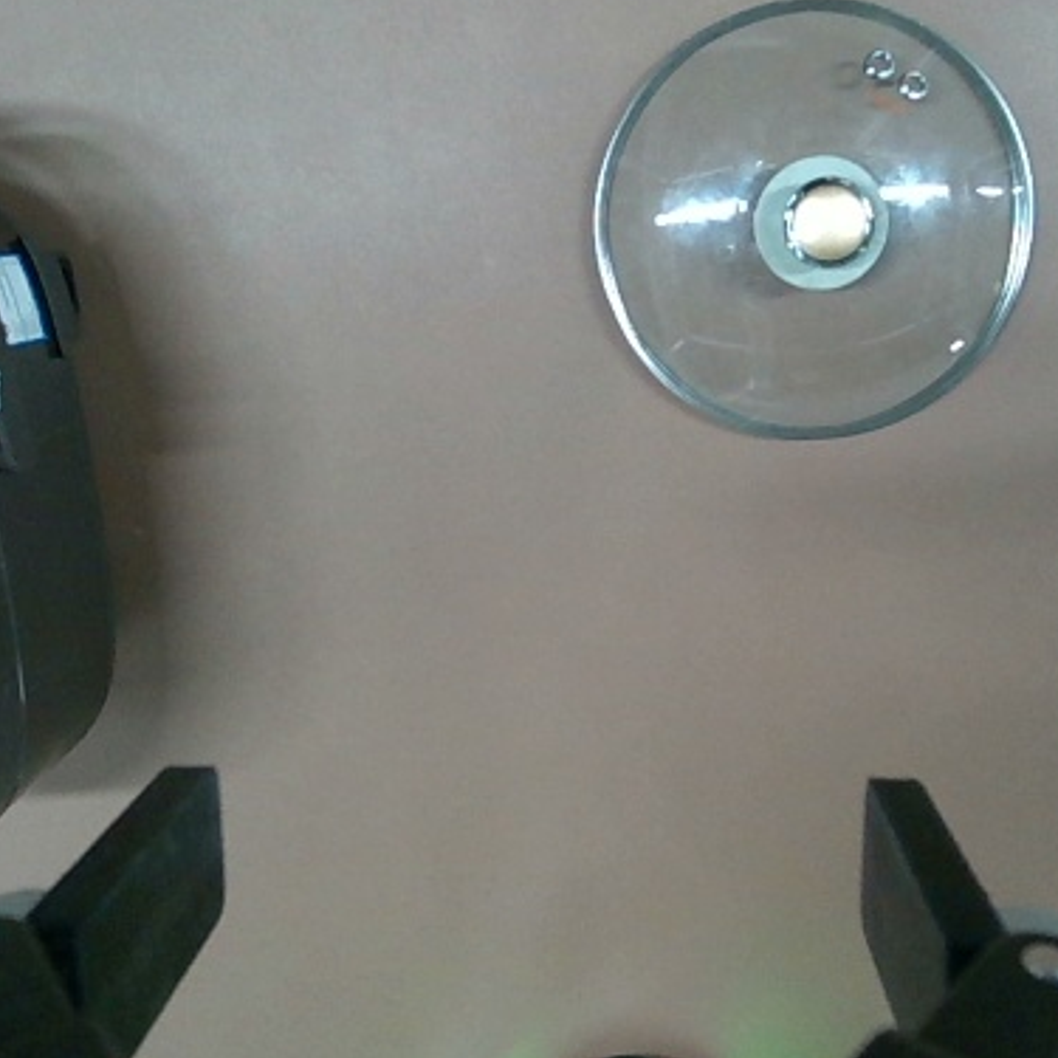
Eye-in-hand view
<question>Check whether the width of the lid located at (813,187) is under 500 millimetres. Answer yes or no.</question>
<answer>yes</answer>
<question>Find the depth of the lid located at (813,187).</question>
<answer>55.5 centimetres</answer>
